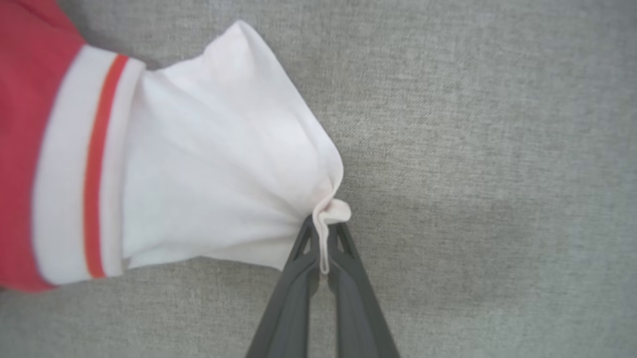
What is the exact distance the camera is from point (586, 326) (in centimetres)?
10.1

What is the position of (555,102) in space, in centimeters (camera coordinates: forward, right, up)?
(9.6, 9.5, 3.1)

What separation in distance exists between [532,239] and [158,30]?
17.1cm

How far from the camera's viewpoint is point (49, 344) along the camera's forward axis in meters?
0.109

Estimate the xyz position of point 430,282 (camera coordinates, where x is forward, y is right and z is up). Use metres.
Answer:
(0.101, 0.046, -0.043)

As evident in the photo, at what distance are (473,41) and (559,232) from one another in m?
0.085

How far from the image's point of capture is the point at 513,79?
0.095 meters

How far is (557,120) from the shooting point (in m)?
0.096

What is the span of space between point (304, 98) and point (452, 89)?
0.057 metres

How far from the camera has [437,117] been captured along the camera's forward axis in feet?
0.314

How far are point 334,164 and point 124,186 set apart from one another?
0.231ft

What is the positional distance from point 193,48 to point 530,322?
17.8 centimetres

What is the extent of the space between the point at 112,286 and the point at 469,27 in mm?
181

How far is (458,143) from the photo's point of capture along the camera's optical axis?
9.6cm

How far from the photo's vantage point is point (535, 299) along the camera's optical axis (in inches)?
3.97

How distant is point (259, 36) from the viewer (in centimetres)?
9.2

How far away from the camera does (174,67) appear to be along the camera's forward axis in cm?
8.5

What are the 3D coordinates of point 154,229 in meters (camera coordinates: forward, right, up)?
(0.083, -0.056, -0.017)
